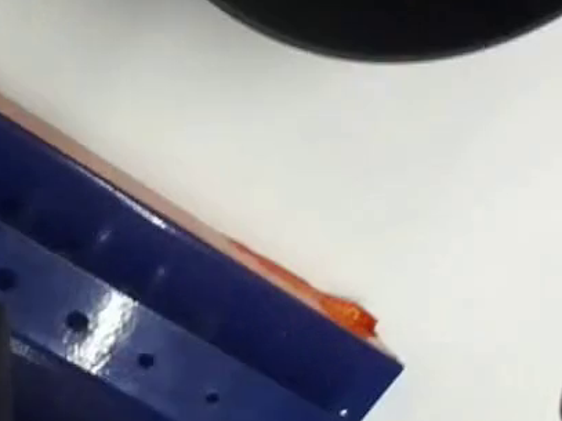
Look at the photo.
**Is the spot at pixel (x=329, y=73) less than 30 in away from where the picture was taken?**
yes

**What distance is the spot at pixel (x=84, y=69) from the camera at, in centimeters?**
About 33.1 cm from the camera.

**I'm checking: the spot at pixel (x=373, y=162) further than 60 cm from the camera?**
no

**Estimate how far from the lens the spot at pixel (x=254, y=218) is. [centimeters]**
36.1 cm from the camera.

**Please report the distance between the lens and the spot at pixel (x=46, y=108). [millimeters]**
About 332 mm from the camera.

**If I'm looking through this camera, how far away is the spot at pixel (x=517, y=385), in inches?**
Approximately 16.1 in.

